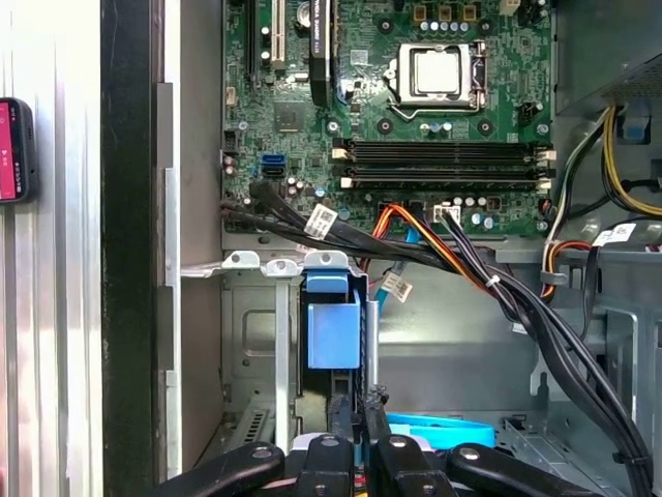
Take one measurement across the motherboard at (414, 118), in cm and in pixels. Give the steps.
Real span ≈ 24.5 cm
Edges: (222, 118), (550, 118)
Apparent span = 550 - 222 = 328 px
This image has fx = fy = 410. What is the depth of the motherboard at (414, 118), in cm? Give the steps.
Distance = focal length · real span / apparent span = 410 · 24.5 / 328 = 30.6 cm
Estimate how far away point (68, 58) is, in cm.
31.7
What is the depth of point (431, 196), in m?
0.299
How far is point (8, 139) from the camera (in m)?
0.302
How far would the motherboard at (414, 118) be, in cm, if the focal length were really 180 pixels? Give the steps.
Distance = focal length · real span / apparent span = 180 · 24.5 / 328 = 13.4 cm
